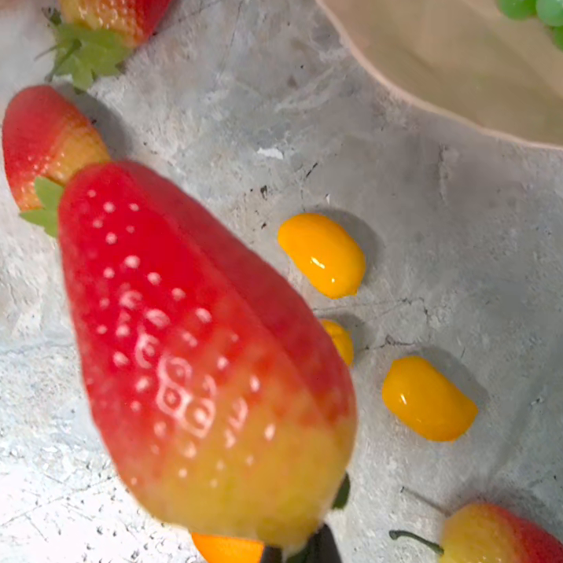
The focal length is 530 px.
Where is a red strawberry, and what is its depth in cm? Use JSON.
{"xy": [220, 388], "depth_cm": 7.3}
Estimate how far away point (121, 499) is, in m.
0.213
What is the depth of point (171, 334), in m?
0.076
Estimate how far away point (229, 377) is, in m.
0.073
